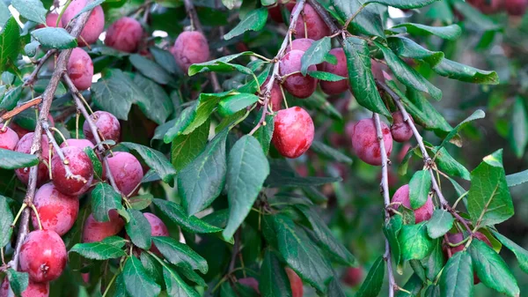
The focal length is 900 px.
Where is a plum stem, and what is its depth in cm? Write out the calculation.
Pixel: (37, 132)
Opposite edges: (8, 293), (90, 0)
Apparent size = √((90 − 8)² + (293 − 0)²) = 304 px
Real size ≈ 23.5 cm
Distance = focal length × real size ÷ apparent size = 900 × 23.5 ÷ 304 = 69.6 cm
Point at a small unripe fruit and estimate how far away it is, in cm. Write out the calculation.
Pixel: (43, 256)
Opposite edges: (41, 282), (43, 230)
Apparent size = √((43 − 41)² + (282 − 230)²) = 52 px
Real size ≈ 3.6 cm
Distance = focal length × real size ÷ apparent size = 900 × 3.6 ÷ 52 = 62.3 cm
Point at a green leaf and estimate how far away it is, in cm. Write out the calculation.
Pixel: (244, 180)
Opposite edges: (231, 237), (252, 136)
Apparent size = √((252 − 231)² + (237 − 136)²) = 103 px
Real size ≈ 6.6 cm
Distance = focal length × real size ÷ apparent size = 900 × 6.6 ÷ 103 = 57.7 cm
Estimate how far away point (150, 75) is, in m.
0.867
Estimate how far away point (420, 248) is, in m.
0.620
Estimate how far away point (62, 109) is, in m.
0.854
